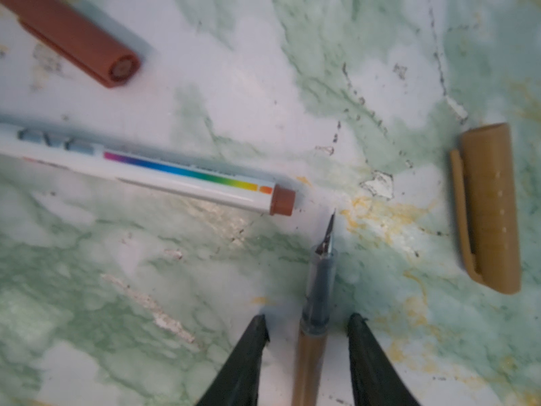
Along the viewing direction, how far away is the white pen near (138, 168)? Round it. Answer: 8cm
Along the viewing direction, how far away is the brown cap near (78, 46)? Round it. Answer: 8cm
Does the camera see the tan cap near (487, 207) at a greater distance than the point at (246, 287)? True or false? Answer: False
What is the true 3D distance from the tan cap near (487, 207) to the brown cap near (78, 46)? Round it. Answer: 14cm
